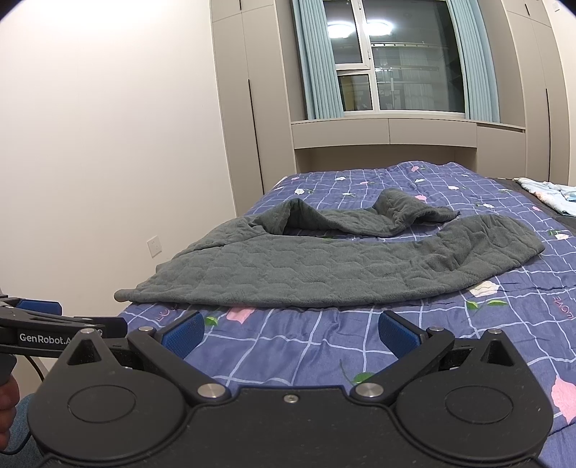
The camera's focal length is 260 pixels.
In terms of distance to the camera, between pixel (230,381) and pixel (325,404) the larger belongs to pixel (230,381).
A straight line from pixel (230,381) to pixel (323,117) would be 2261 mm long.
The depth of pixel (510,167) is 1460 mm.
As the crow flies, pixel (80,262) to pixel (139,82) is 978 mm.
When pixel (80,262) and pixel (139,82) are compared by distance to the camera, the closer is pixel (80,262).
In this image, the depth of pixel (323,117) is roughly 2098 mm.
